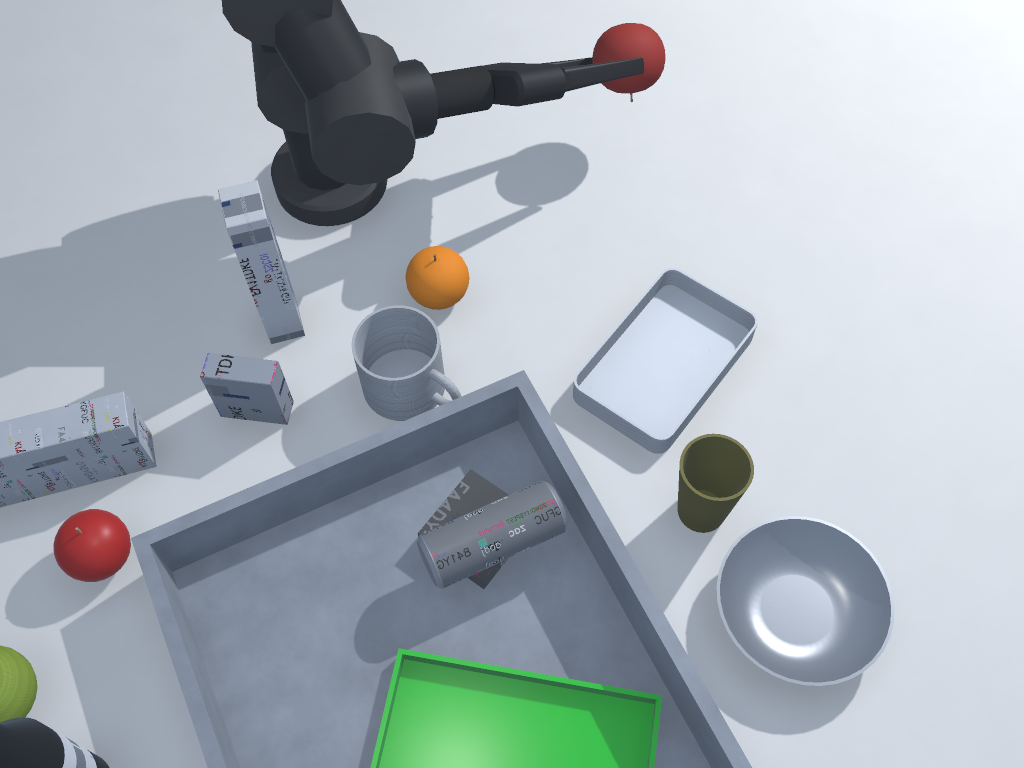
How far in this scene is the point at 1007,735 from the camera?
97.4cm

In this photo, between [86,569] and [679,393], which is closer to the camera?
[86,569]

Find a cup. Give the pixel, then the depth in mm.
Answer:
(712,477), 1068 mm

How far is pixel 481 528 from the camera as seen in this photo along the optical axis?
98.9 cm

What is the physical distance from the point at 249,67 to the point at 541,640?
2.713 feet

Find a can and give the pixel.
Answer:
(492,534)

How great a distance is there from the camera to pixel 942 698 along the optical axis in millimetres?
990

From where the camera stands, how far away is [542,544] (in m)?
1.06

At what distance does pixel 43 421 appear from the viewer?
1.04 m

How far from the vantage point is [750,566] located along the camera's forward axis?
104.1cm

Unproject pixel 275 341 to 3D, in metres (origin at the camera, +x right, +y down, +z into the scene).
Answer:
(-0.256, -0.046, 1.183)

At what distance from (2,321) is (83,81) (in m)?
0.36

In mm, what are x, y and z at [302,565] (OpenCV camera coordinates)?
(-203, 176, 1057)

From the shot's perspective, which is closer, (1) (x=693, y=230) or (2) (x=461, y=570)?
(2) (x=461, y=570)

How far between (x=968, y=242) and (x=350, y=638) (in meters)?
0.81

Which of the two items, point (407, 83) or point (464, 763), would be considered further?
point (407, 83)

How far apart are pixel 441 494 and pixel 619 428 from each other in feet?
0.64

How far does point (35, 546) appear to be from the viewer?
1.07 metres

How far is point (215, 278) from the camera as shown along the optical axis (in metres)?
1.23
